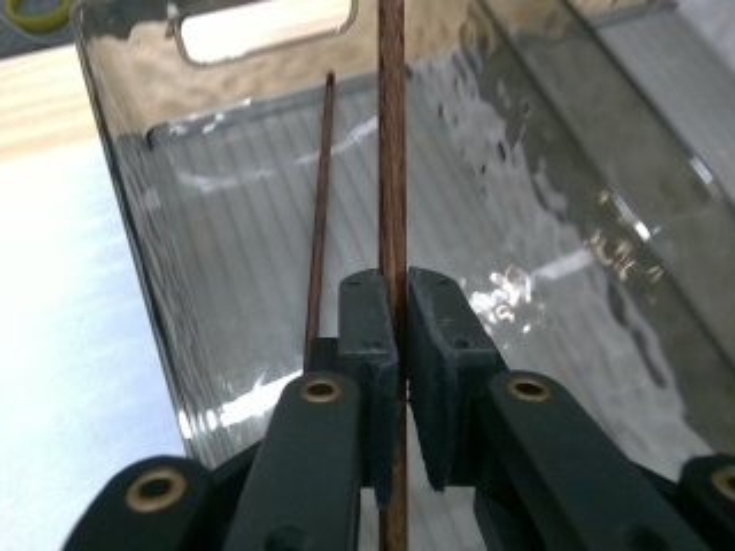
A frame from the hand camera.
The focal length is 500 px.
(1) I need to know: is the spot at <269, 288> nearer the camera than the spot at <667, 203> is? Yes or no?
Solution: no
(2) the depth at the spot at <3, 324>? Use inches.
Solution: 8.2 in
(3) How long would a straight line from the spot at <667, 203> to the spot at <164, 260> be? Use inches.
Solution: 7.5 in
(4) Can you estimate how far the spot at <515, 233> is from the spot at <619, 63>? Use inches.
Solution: 3.1 in
